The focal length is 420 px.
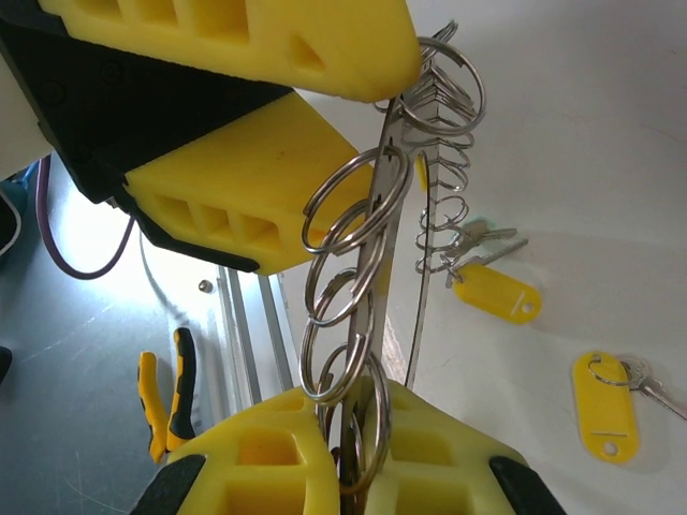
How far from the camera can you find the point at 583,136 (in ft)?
0.775

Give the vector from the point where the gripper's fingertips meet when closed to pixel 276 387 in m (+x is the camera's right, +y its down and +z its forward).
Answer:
(-0.047, 0.059, 0.205)

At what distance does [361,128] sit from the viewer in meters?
0.328

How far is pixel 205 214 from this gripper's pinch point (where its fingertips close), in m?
0.057

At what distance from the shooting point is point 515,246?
23.9cm

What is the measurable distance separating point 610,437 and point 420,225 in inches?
5.80

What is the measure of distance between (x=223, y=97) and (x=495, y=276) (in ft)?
0.571

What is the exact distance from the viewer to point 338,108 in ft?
1.138

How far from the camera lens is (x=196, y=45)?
7.1 centimetres

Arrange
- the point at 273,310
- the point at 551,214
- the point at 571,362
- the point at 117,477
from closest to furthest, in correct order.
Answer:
1. the point at 571,362
2. the point at 551,214
3. the point at 273,310
4. the point at 117,477

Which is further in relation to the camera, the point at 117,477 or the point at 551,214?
the point at 117,477

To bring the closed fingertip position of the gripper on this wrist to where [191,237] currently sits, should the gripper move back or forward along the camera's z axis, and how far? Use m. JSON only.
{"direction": "forward", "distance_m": 0.019}

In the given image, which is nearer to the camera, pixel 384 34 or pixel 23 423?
pixel 384 34

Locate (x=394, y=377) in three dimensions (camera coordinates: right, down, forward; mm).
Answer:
(32, 72, 254)

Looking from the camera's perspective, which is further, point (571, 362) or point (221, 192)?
point (571, 362)

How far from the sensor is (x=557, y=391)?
0.207m

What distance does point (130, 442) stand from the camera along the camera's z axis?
363 mm

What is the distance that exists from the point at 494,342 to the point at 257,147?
176mm

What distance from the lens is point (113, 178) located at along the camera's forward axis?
0.364ft

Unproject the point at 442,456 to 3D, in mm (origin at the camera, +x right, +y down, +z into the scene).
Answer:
(17, 33, 69)

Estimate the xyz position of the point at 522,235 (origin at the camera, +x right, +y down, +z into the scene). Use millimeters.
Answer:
(103, -13, 239)

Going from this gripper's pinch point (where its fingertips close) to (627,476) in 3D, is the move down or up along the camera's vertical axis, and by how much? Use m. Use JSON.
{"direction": "down", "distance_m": 0.063}

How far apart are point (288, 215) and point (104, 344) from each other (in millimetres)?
414

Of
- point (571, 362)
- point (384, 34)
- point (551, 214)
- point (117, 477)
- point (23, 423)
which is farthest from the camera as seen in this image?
point (23, 423)

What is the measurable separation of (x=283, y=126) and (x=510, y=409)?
0.601 feet

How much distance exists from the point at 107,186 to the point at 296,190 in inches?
2.23

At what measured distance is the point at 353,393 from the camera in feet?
0.259
